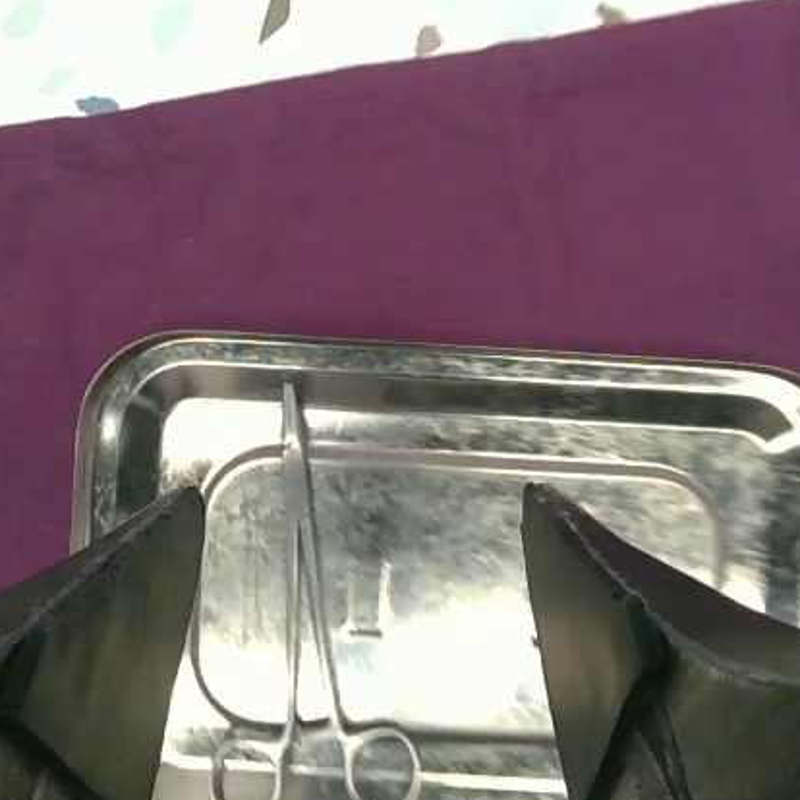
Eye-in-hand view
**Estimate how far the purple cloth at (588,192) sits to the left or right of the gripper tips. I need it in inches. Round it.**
3 to the right

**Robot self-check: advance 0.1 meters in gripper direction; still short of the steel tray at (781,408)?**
Nope.

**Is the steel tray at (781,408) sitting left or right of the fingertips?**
right

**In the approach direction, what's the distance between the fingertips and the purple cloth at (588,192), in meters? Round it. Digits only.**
0.12

